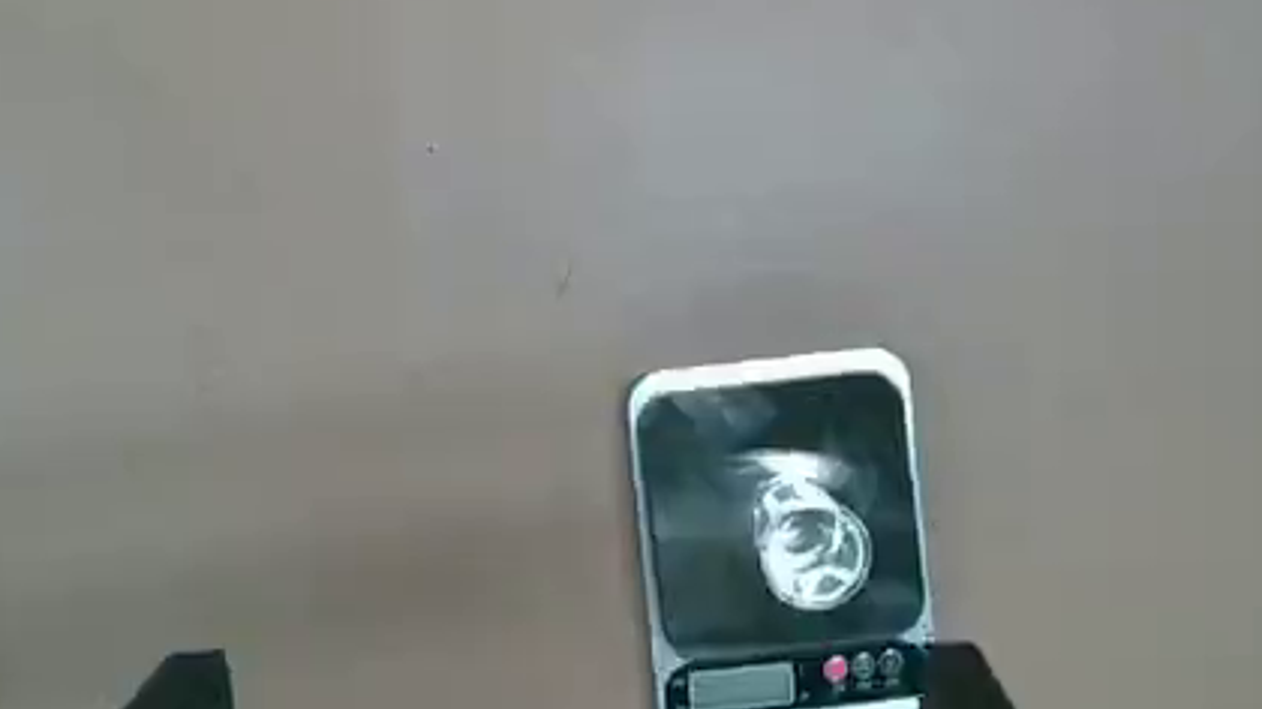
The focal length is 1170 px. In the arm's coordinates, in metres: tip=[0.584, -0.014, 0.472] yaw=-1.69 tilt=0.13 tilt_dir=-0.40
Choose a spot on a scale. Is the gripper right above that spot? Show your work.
Scale: pixel (776, 479)
Where the gripper would land: (606, 356)
Error right in the picture: about 0.086 m
Error up in the picture: about -0.061 m
Picture right, in the arm's axes = (cos(yaw), sin(yaw)) = (cos(-1.69), sin(-1.69)) = (-0.119, -0.993)
Picture up, in the arm's axes = (-sin(yaw), cos(yaw)) = (0.993, -0.119)
Move = error right * picture right + error up * picture up = 0.086 * (-0.119, -0.993) + (-0.061) * (0.993, -0.119) = (-0.071, -0.078) m
New position = tip + move = (0.584, -0.014) + (-0.071, -0.078) = (0.513, -0.092) m
Length of the move = sqrt((-0.071)^2 + (-0.078)^2) = 0.105 m
Lined up (within 0.02 m)? 0.105 >= 0.02, so no
